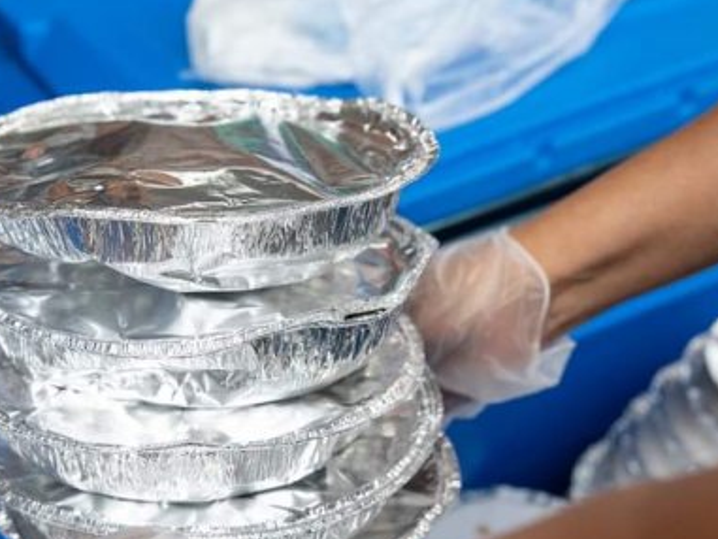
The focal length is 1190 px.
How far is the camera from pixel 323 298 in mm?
640

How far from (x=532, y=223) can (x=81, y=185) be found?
345 mm

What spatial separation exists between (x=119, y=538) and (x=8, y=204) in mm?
177

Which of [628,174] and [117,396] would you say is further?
[628,174]

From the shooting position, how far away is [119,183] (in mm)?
630

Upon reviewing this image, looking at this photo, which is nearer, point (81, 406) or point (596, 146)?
point (81, 406)

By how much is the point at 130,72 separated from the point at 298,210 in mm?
564

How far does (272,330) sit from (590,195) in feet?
1.06

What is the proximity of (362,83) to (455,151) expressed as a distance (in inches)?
4.3

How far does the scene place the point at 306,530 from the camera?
623 millimetres

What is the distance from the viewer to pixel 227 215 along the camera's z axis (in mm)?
585

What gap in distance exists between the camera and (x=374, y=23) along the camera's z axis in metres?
1.12

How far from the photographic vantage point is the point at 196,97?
0.76 metres

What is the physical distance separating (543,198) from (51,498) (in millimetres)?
614

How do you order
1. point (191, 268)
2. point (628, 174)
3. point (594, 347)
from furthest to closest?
point (594, 347) → point (628, 174) → point (191, 268)

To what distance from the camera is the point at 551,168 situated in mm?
1096

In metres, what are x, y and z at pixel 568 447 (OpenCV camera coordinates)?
(0.20, 0.17, 1.12)

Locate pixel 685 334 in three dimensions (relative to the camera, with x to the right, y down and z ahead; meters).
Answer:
(0.30, 0.06, 1.09)

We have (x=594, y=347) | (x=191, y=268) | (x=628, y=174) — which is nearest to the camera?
(x=191, y=268)

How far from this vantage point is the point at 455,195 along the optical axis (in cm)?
104

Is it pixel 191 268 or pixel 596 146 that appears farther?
pixel 596 146

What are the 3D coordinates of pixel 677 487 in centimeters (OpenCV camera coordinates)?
(9, 6, 35)

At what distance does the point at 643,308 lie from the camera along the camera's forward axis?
103 centimetres
